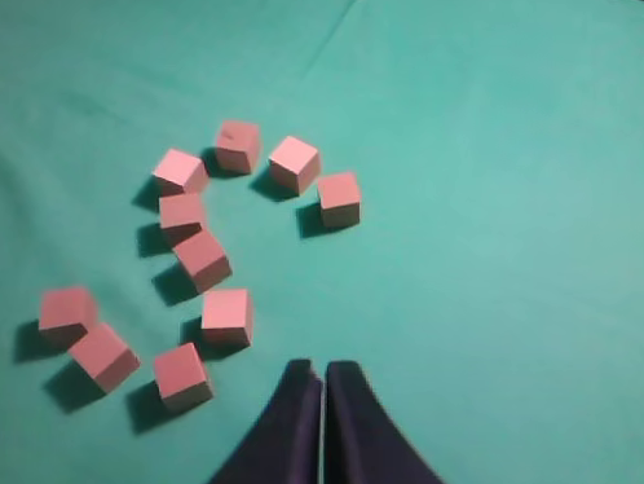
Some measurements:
Query: Does the cubes fit in 8 cm of space side to side? (yes/no)
Result: Yes.
